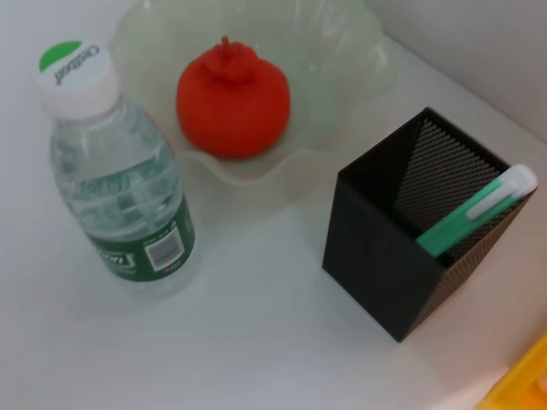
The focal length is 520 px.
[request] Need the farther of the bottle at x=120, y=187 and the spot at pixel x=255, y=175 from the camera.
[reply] spot at pixel x=255, y=175
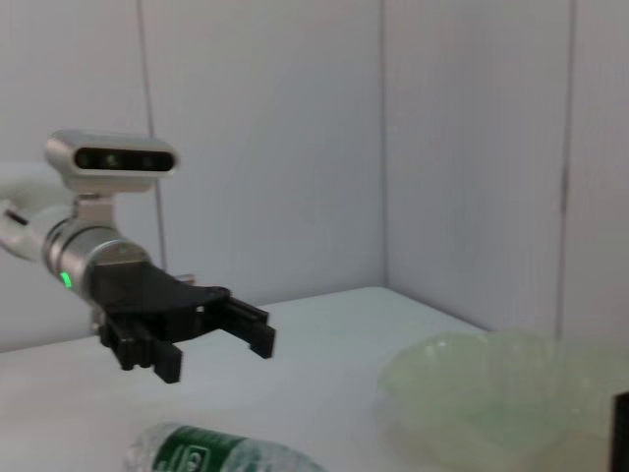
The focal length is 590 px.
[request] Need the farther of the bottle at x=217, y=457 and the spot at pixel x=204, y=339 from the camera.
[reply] spot at pixel x=204, y=339
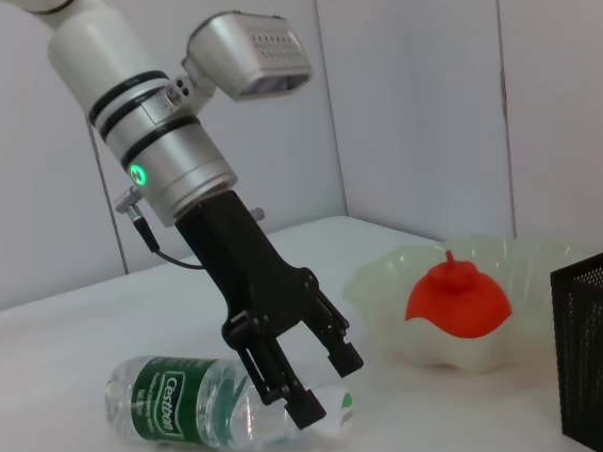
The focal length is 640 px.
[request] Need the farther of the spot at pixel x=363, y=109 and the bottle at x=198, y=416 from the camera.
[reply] spot at pixel x=363, y=109
